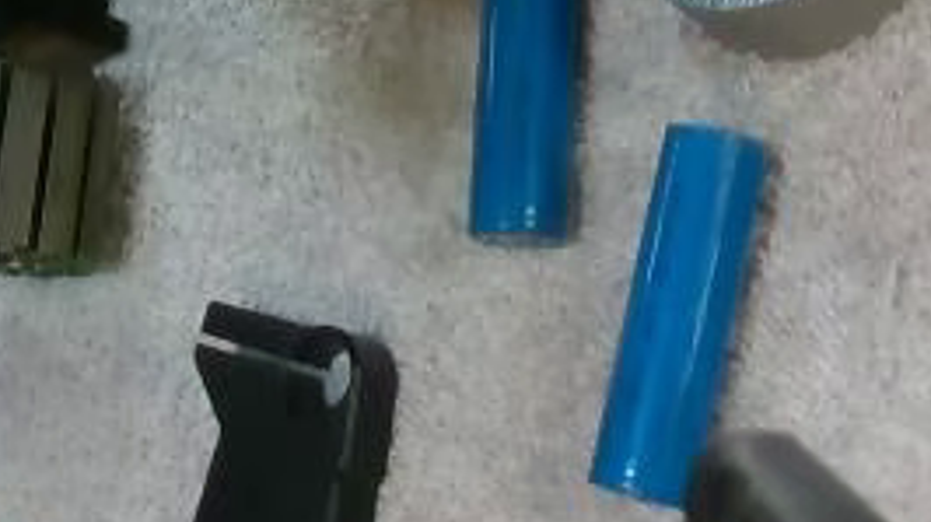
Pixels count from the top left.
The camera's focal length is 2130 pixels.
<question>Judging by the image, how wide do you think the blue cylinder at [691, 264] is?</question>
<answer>1.8 cm</answer>
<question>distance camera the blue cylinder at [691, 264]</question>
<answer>35.9 cm</answer>
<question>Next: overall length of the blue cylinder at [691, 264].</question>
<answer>6.3 cm</answer>
